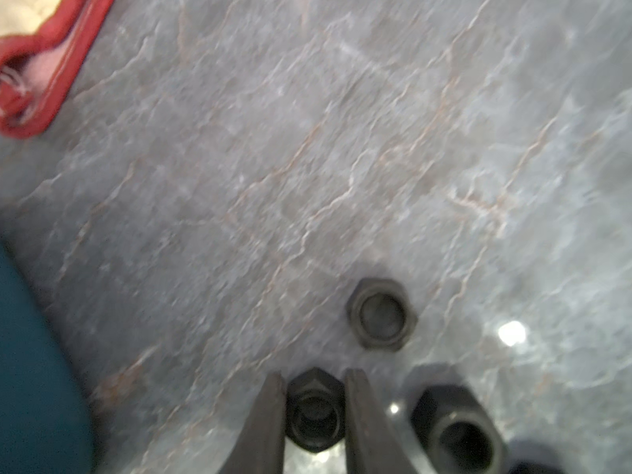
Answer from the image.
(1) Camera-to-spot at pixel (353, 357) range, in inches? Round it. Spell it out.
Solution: Four inches
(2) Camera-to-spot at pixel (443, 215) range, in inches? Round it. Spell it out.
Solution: Four inches
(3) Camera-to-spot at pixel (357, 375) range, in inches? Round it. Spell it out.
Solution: Four inches
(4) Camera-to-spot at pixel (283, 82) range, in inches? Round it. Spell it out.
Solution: Four inches
